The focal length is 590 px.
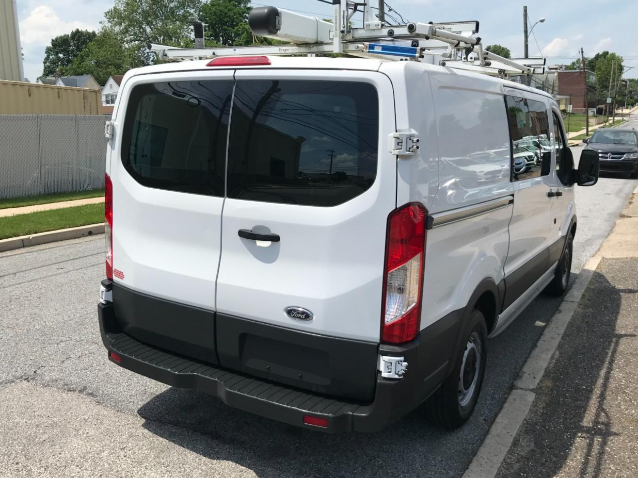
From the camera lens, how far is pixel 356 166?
110 inches

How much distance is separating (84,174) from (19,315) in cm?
1057

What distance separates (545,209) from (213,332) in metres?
3.28

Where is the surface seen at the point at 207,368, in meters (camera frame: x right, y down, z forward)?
(-0.62, 0.72, 3.27)

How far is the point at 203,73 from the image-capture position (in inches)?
128

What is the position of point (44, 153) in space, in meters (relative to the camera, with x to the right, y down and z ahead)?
(-6.68, -2.08, 14.25)

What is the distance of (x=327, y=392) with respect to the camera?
295 cm

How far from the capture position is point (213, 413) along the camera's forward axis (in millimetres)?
3844

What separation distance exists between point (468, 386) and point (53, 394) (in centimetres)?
280

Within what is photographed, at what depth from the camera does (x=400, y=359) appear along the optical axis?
2790 mm

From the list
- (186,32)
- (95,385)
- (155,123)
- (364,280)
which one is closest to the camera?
(364,280)

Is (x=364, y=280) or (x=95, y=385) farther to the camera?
(x=95, y=385)

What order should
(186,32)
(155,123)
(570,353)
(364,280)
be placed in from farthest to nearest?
(186,32), (570,353), (155,123), (364,280)

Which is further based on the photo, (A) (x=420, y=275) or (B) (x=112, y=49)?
(B) (x=112, y=49)

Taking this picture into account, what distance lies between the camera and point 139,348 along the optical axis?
354 centimetres

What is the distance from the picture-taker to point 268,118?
3.03m

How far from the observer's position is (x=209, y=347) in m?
3.25

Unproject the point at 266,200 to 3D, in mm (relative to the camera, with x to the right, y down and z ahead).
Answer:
(-269, -199, 3012)

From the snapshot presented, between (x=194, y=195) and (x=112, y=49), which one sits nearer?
(x=194, y=195)

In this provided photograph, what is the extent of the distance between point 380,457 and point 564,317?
3199 mm

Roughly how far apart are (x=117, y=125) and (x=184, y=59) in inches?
32.9

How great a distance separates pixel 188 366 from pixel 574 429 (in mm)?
2412

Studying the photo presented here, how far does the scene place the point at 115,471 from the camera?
3169 mm
